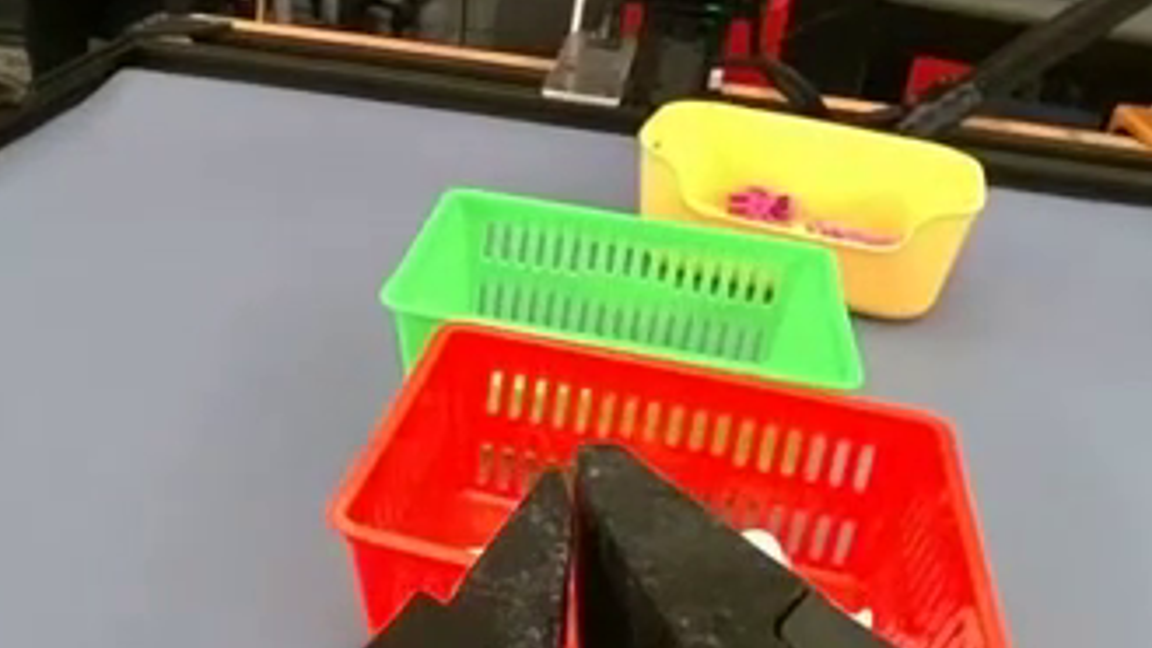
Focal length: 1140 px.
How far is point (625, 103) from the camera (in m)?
0.732
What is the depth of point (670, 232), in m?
0.449
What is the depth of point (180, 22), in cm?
83.7
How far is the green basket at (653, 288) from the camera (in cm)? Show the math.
Real size ≈ 16.9 cm
Edge pixels: (394, 276), (842, 298)
Size in the image = √((842 - 394)² + (298 - 276)²) = 449 px
Distance from the camera = focal length × real size / size in the image = 1140 × 16.9 / 449 = 42.9 cm
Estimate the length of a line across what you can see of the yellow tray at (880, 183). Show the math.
Real size ≈ 14.3 cm
Edge pixels: (644, 174), (962, 242)
Size in the image = √((962 - 644)² + (242 - 174)²) = 325 px
